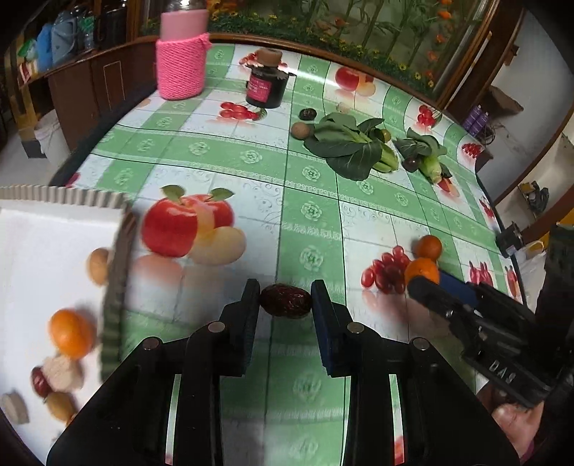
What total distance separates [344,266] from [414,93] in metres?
1.300

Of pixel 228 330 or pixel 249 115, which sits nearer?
pixel 228 330

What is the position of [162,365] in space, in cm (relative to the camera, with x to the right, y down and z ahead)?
(-4.4, 4.7, 6.0)

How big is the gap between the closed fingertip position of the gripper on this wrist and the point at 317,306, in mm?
35

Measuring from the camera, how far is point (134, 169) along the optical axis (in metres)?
0.183

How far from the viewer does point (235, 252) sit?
0.168 metres

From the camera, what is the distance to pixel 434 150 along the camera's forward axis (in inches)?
12.24

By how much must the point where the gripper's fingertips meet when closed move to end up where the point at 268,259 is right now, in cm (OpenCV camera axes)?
(-1.2, -1.5, 4.1)

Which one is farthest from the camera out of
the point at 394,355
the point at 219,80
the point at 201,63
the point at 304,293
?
the point at 219,80

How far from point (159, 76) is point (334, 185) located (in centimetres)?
29.9

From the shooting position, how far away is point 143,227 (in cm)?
15.7

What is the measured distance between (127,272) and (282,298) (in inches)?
4.68

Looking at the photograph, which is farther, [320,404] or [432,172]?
[432,172]

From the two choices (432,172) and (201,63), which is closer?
(201,63)

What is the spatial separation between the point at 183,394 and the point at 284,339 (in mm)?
105

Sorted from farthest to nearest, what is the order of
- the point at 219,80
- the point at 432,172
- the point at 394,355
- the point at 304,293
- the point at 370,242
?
the point at 219,80, the point at 432,172, the point at 370,242, the point at 304,293, the point at 394,355

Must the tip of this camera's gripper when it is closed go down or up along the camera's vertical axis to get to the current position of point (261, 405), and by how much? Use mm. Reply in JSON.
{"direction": "down", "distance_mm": 79}

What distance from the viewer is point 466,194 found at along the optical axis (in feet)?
1.182

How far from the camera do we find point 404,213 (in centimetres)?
24.6

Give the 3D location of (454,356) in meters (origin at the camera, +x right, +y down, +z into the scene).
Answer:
(0.187, 0.134, 0.161)

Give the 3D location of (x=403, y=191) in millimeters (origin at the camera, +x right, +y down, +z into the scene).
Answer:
(164, -60, 271)

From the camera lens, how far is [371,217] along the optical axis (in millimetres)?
226

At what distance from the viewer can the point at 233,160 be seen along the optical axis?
21.8cm

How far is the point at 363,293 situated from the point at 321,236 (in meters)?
0.063

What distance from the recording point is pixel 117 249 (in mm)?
114

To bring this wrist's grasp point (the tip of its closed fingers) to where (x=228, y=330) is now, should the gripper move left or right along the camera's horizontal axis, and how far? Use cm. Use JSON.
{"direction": "left", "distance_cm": 2.1}

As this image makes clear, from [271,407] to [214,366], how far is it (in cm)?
9.0
